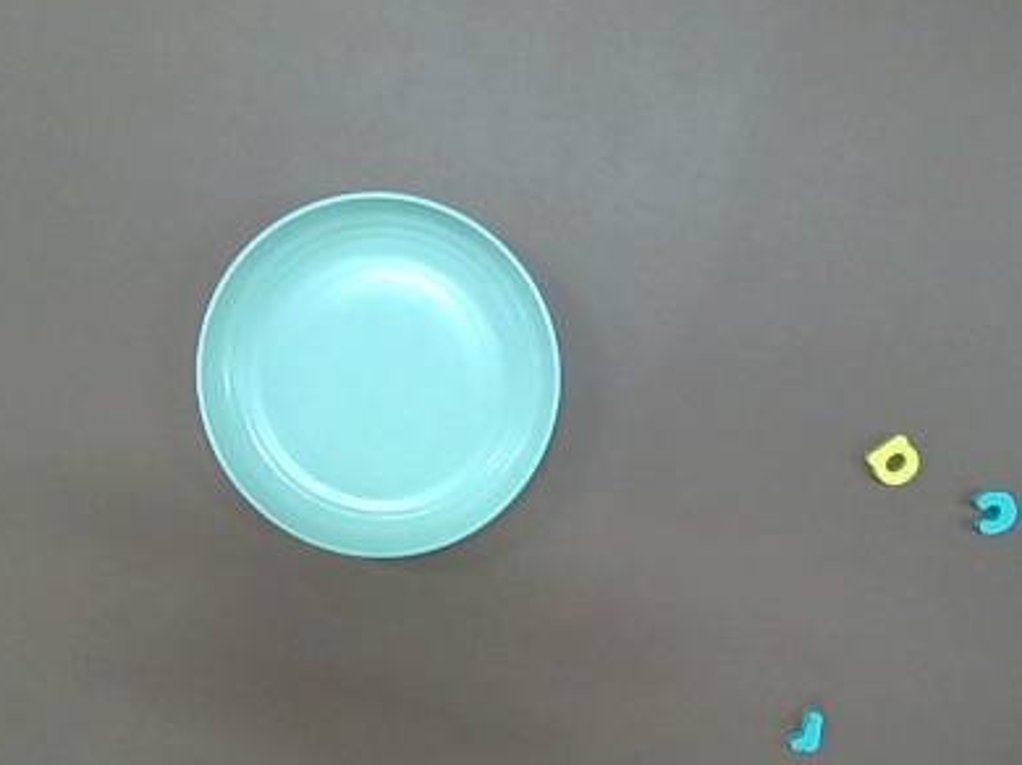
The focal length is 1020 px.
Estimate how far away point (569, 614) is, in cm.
60.1
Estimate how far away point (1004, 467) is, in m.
0.574
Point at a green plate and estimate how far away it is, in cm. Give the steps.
Position in the image: (381, 347)
Edge pixels: (197, 375), (559, 375)
Size in pixels = 559 - 197 = 362 px
Real size ~ 19.7 cm
Depth = focal length * real size / size in pixels = 1020 * 19.7 / 362 = 55.5 cm
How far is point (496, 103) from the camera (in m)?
0.546
